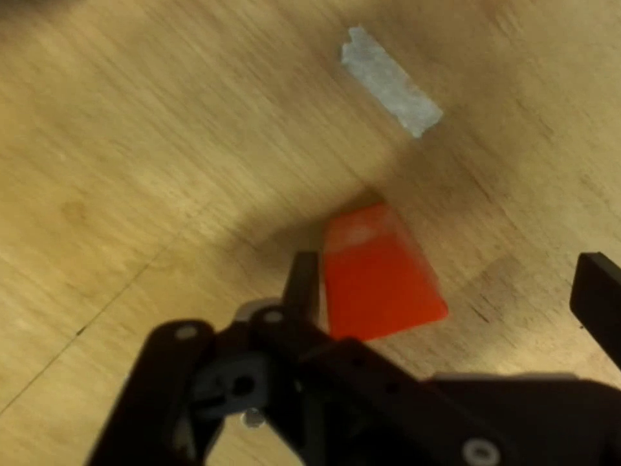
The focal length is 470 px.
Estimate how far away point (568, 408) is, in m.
0.087
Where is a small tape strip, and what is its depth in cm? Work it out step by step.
Position in the image: (392, 81)
Opposite edges: (348, 41), (430, 127)
Apparent size = √((430 − 348)² + (127 − 41)²) = 119 px
Physical size ≈ 4.1 cm
Depth = focal length × physical size / apparent size = 470 × 4.1 / 119 = 16.2 cm
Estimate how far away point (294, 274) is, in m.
0.138
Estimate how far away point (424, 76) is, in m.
0.164
